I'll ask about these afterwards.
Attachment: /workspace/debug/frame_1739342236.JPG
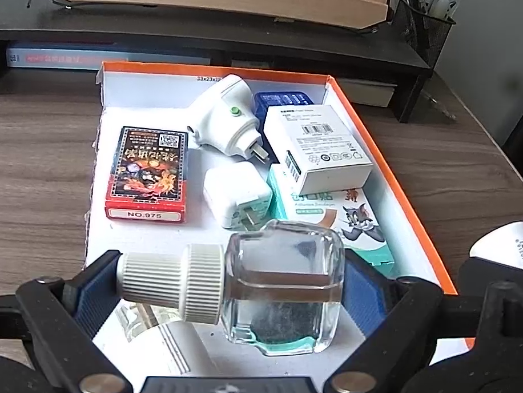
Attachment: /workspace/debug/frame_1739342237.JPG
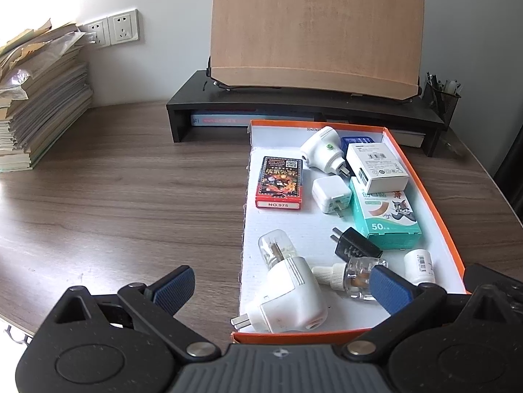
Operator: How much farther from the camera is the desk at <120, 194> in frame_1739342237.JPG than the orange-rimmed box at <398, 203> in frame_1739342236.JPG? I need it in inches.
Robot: 2.1
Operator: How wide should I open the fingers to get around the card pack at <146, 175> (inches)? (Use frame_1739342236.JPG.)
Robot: 2.2
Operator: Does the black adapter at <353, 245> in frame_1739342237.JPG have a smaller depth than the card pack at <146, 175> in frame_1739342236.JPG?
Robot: yep
